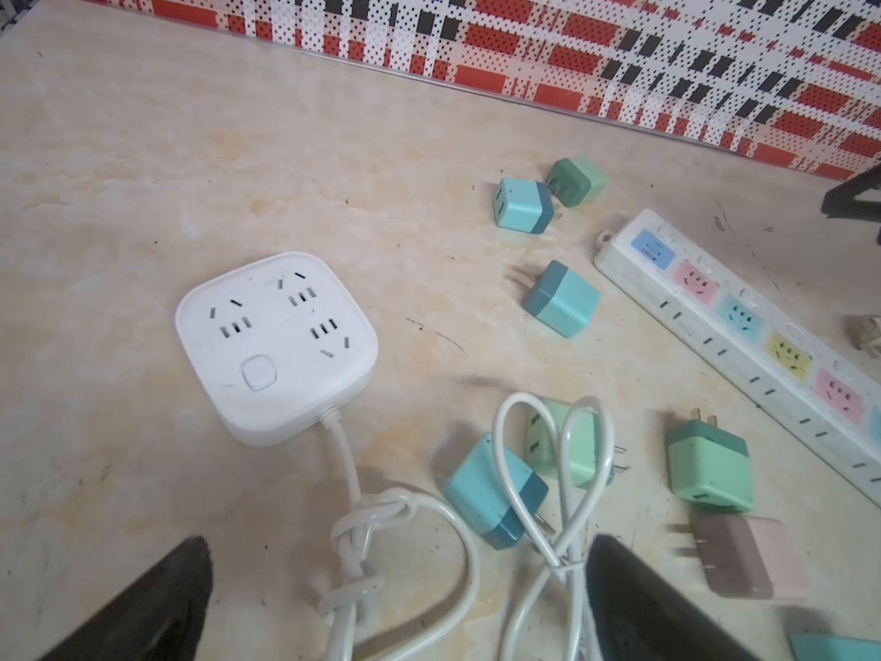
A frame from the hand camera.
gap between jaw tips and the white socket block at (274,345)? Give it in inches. 5.9 inches
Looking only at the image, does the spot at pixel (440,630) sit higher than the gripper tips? no
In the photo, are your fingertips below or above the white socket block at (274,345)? below
